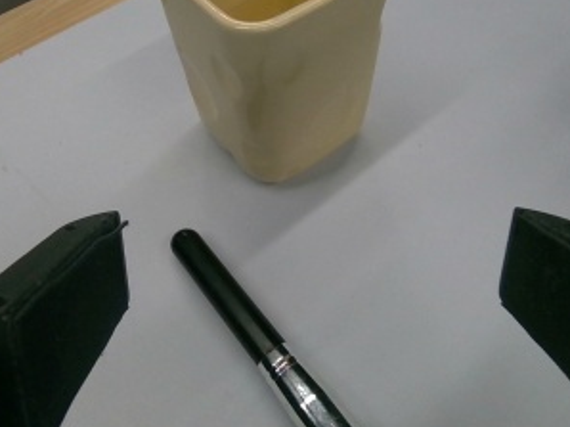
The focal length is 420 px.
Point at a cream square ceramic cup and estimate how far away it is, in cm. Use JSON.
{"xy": [276, 31], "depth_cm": 14.3}
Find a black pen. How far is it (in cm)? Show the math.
Pixel: (312, 410)
Edge pixels: (245, 349), (272, 327)
Apparent size = √((272 − 245)² + (349 − 327)²) = 35 px
Physical size ≈ 1.5 cm
Distance from the camera = focal length × physical size ÷ apparent size = 420 × 1.5 ÷ 35 = 18.0 cm
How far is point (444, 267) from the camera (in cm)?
20.7
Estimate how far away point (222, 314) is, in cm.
19.2
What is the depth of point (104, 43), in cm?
30.9
